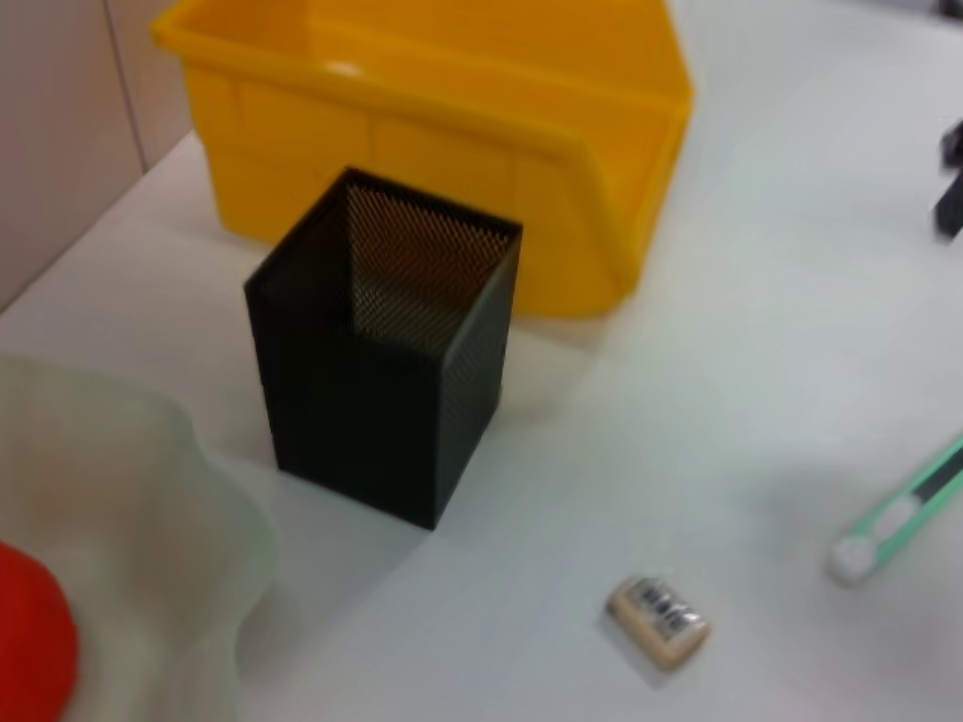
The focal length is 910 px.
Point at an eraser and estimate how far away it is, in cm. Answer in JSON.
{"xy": [658, 620], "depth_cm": 33.7}
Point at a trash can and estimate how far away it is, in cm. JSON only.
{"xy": [452, 136], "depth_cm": 36.7}
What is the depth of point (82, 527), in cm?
34.8
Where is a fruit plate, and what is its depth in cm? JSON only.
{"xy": [136, 510], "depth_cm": 33.9}
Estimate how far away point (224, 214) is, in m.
0.46
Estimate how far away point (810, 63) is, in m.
0.60
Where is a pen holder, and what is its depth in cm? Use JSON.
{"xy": [391, 361], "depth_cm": 29.4}
